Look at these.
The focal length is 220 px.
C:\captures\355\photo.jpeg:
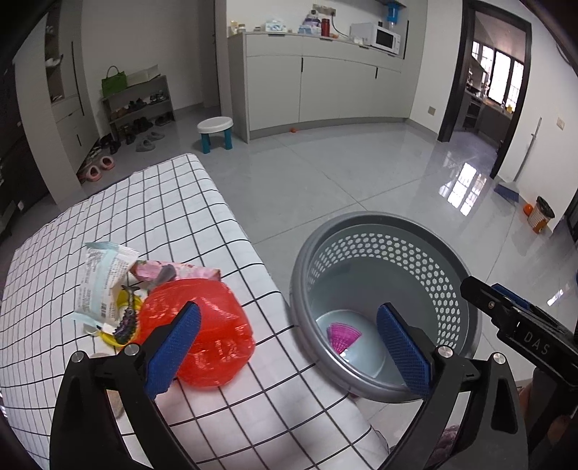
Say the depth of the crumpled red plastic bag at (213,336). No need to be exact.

6 in.

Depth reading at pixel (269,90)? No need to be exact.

49 in.

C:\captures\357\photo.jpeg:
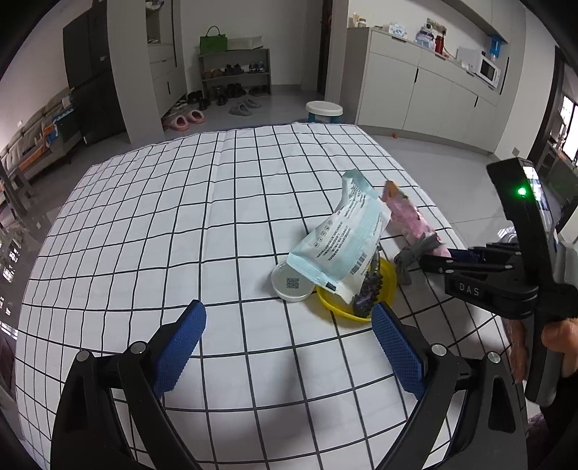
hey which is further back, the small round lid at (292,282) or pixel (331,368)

The small round lid at (292,282).

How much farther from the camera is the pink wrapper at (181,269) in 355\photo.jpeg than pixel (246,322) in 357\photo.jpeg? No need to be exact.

2 in.

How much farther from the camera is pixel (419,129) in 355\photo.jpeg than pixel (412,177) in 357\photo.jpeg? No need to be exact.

37 in.

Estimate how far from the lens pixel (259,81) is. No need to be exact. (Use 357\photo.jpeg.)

83 in.

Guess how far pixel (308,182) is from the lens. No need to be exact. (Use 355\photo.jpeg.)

46 in.

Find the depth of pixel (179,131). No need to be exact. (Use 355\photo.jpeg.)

69 in.

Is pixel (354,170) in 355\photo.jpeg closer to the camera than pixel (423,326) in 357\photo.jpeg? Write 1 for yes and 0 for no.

0

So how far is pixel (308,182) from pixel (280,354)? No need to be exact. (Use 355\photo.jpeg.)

42 in.

